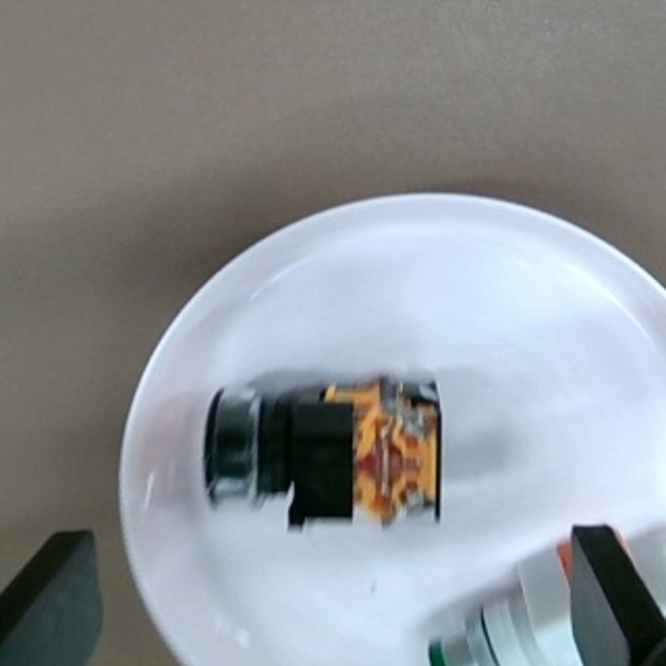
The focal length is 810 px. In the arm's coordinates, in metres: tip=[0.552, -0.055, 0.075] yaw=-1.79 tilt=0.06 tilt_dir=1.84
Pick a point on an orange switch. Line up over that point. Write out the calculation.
Orange switch: pixel (330, 457)
Going straight down, the gripper lands at: (358, 427)
Offset right in the image ≈ -0.007 m
Offset up in the image ≈ -0.008 m
Image right, in the arm's axes = (cos(yaw), sin(yaw)) = (cos(-1.79), sin(-1.79)) = (-0.217, -0.976)
Image up, in the arm's axes = (-sin(yaw), cos(yaw)) = (0.976, -0.217)
Move = offset right × image right + offset up × image up = -0.007 × (-0.217, -0.976) + (-0.008) × (0.976, -0.217) = (-0.006, 0.009) m
Target = tip + move = (0.552, -0.055) + (-0.006, 0.009) = (0.546, -0.046) m
Distance to move = √((-0.006)² + 0.009²) = 0.011 m
Lined up already (within 0.02 m)? 0.011 < 0.02, so yes
